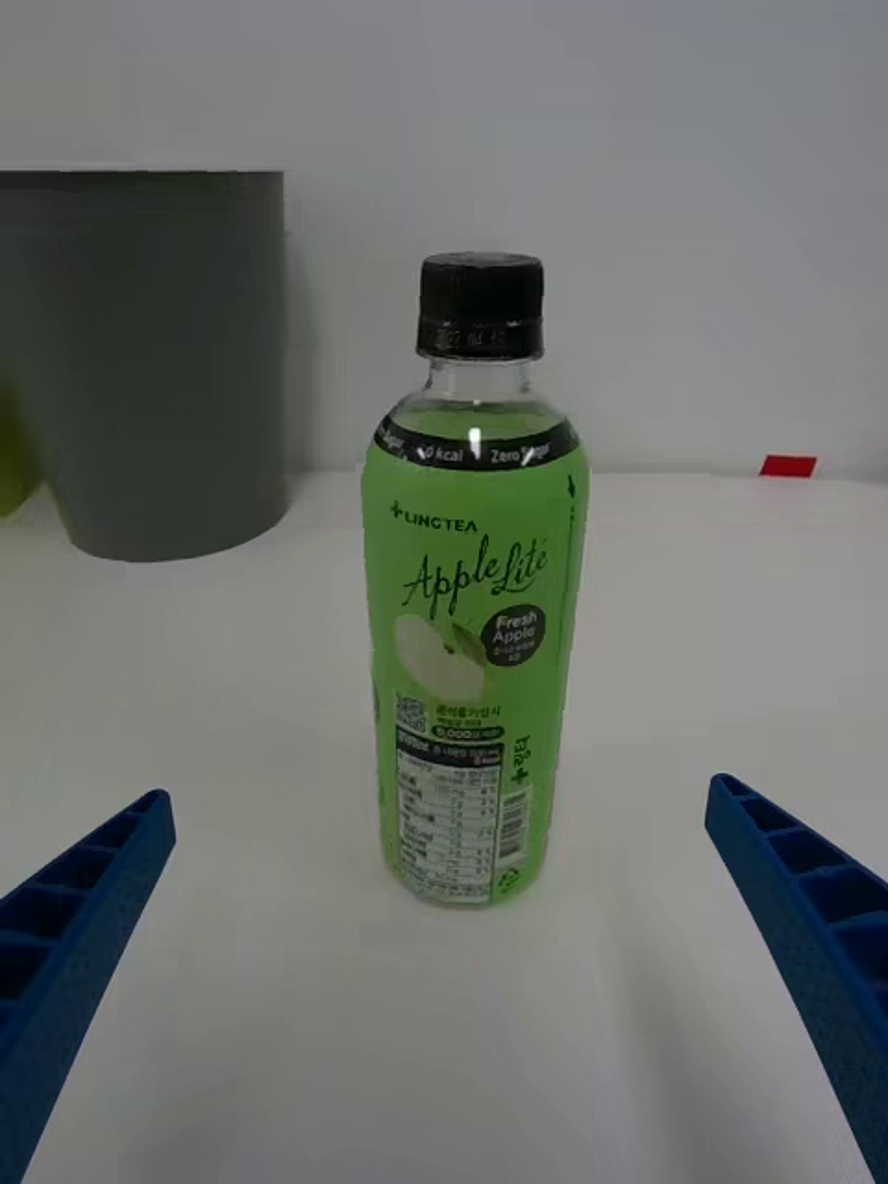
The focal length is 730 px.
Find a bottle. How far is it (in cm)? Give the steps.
Pixel: (472, 611)
Edges: (367, 580), (579, 580)
Apparent span = 579 - 367 = 212 px
Physical span: about 5.8 cm
Depth = focal length * physical span / apparent span = 730 * 5.8 / 212 = 20.0 cm
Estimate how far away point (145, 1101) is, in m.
0.196
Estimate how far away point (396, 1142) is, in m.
0.188
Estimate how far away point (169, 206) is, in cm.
36.5
